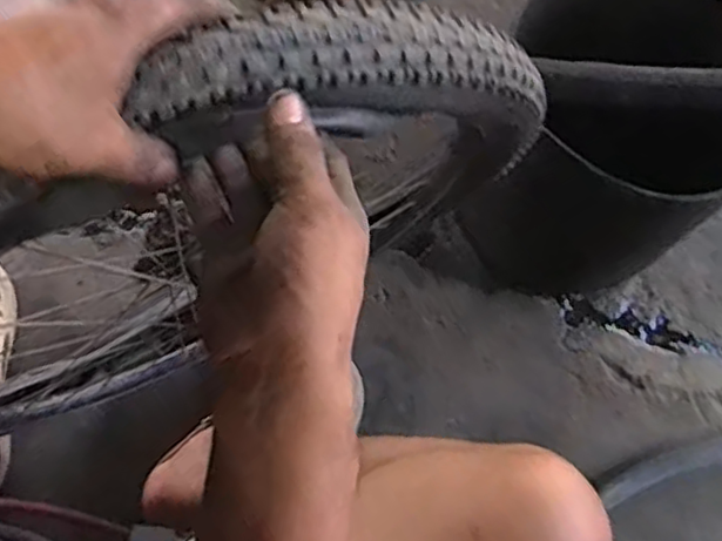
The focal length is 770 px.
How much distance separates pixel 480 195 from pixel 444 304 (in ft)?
0.501

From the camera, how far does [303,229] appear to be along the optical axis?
35.3 cm

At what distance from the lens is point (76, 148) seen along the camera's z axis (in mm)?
336

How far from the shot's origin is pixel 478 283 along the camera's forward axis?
103.2 centimetres

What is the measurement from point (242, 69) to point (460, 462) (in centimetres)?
29.5

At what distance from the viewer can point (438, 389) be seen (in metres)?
0.989

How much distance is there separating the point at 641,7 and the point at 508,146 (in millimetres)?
370

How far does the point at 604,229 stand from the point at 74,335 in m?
0.709

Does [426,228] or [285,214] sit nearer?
[285,214]

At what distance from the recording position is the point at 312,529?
13.66 inches

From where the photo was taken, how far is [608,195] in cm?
96.1

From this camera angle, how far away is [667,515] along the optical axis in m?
1.020

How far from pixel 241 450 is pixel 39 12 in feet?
0.704

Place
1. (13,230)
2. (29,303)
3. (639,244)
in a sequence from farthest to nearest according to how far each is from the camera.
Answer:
(29,303), (639,244), (13,230)

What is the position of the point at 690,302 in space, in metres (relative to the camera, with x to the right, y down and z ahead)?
(0.435, 0.042, 1.055)

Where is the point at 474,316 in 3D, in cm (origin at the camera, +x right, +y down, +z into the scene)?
(14.7, 6.0, 102.2)

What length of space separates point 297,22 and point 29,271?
77.2 cm

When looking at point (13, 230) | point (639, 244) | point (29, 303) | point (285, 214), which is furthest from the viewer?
point (29, 303)

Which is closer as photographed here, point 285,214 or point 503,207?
point 285,214

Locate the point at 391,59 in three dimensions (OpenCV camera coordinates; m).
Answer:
(0.017, -0.118, 0.435)

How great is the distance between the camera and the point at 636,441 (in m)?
0.956

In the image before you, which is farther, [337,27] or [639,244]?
[639,244]

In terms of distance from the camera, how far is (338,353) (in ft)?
1.165
